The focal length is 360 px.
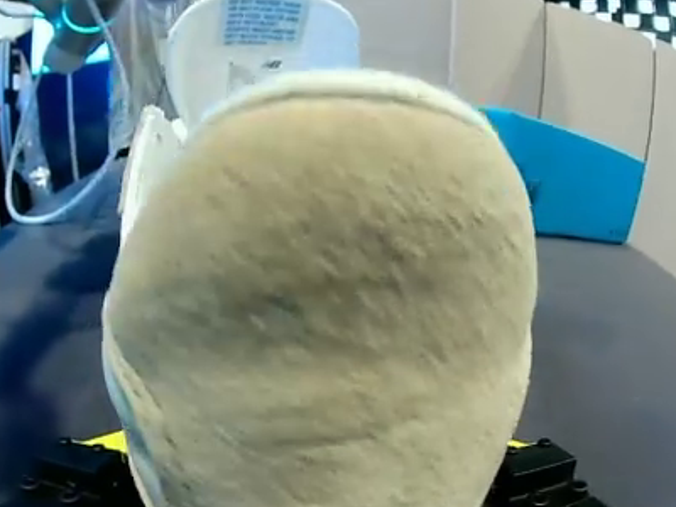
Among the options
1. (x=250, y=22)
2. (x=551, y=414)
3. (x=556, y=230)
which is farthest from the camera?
(x=556, y=230)

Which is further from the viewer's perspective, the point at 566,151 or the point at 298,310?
the point at 566,151

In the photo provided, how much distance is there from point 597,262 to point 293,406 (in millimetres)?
439

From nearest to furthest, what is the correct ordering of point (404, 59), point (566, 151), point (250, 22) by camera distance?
point (250, 22) → point (566, 151) → point (404, 59)

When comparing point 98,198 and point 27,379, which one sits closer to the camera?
point 27,379

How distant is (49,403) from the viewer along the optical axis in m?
0.117

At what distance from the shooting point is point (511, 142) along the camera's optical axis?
1.156ft

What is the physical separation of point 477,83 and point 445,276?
203.5cm

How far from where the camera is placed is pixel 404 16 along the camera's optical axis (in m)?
1.539

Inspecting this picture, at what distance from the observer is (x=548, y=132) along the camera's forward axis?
0.350 m

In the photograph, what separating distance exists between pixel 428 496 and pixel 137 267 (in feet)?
0.207

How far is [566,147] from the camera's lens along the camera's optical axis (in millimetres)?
361

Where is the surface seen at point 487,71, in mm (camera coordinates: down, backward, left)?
(-1026, -1676, -839)

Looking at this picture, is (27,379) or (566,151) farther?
(566,151)

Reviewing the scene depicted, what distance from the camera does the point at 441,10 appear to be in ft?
4.901

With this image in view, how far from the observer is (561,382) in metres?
0.165

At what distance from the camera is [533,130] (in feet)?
1.138

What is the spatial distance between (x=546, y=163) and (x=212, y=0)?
15.43 inches

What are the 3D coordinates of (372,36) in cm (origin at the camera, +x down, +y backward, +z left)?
(-113.9, -160.9, -20.2)

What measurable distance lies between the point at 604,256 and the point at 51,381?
0.562 metres

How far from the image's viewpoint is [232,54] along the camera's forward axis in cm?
12.4

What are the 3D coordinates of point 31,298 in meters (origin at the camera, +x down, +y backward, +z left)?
(0.026, -0.193, 0.229)

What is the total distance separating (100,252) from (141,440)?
0.284 meters
